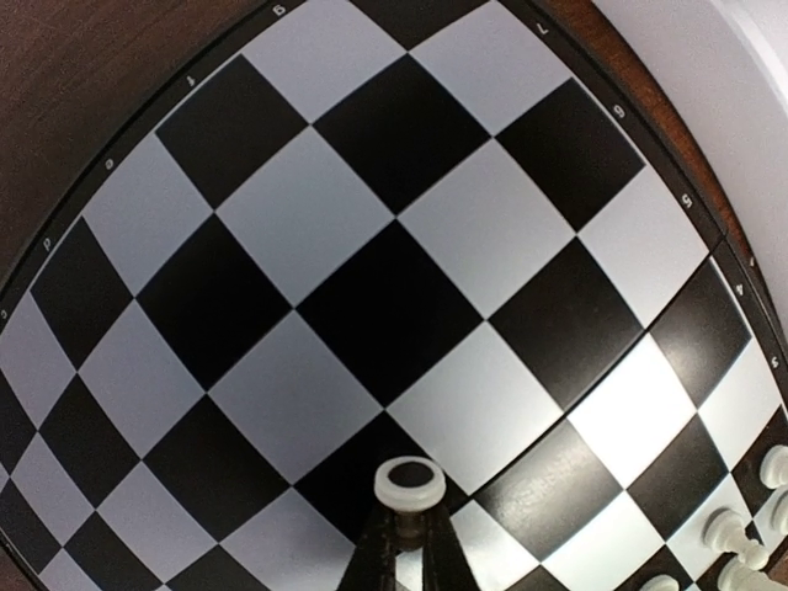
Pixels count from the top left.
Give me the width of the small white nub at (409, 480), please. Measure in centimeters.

1.5 cm

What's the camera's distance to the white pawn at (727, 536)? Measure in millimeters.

92 mm

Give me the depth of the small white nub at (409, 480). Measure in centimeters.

8.5 cm

